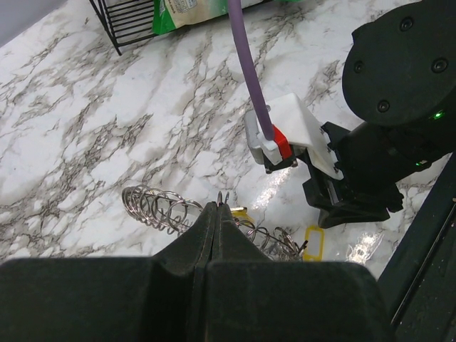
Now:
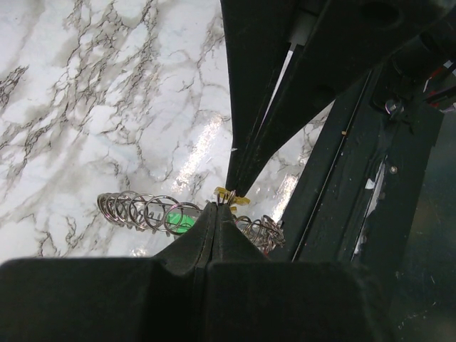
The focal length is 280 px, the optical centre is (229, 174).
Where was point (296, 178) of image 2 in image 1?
[393, 245]
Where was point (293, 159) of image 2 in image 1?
[391, 224]
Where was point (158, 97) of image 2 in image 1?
hidden
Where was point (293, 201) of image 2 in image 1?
[389, 270]
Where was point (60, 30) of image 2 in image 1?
[181, 84]
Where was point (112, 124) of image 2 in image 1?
[214, 169]
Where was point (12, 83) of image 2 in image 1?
[139, 127]
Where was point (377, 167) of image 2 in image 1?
out of view
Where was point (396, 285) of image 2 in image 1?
out of view
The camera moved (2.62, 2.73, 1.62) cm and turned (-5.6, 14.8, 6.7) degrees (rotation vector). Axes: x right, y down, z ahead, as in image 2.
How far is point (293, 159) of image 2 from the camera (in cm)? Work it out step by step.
Same point in image 1: (391, 224)
Lens distortion: small
Corrected for the turn = (391, 224) rotated by (5.6, -14.8, -6.7) degrees = (307, 179)
Shift in y = 179 - 159 = 20 px
Pixels from centre = 179 - 174 = 5 px
Depth = (focal length * move down - pixels from centre * move ahead) / shift = (280 * 2.73 - 5 * 1.62) / 20 = (764.4 - 8.1) / 20 = 756.3 / 20 = 37.8 cm
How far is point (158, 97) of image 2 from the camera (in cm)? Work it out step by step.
Same point in image 1: hidden, so can't triangulate
Depth by eye ~ 36.9 cm
